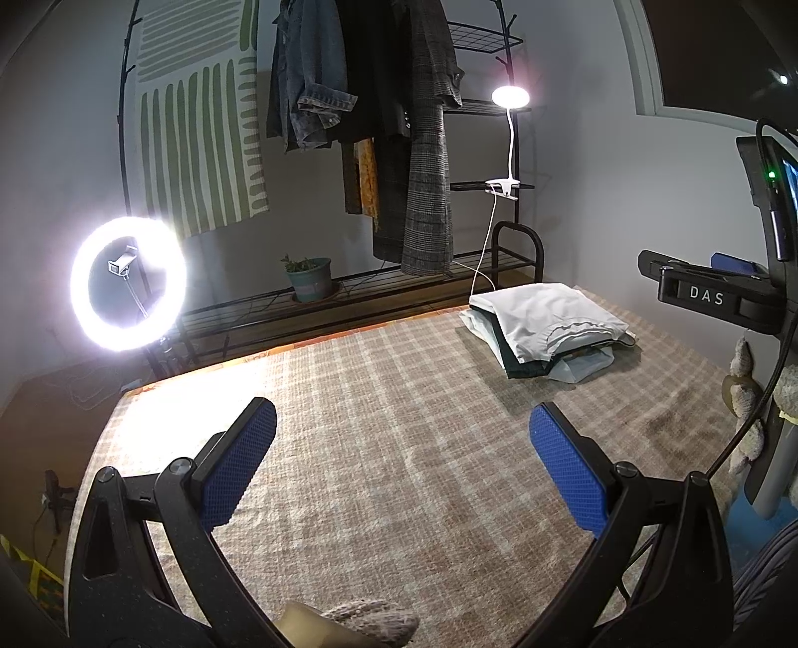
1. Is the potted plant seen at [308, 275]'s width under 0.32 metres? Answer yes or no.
Yes
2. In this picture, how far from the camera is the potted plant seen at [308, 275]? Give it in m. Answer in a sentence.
The distance from the camera to the potted plant seen at [308, 275] is 0.930 metres.
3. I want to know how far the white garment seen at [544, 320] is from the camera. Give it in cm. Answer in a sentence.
The white garment seen at [544, 320] lies at roughly 49.5 centimetres from the camera.
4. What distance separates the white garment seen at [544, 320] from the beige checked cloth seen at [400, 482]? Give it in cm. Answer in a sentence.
The white garment seen at [544, 320] and the beige checked cloth seen at [400, 482] sit about 36.0 centimetres from each other.
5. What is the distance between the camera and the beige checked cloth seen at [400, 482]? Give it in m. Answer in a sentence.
The beige checked cloth seen at [400, 482] sits 0.313 metres from the camera.
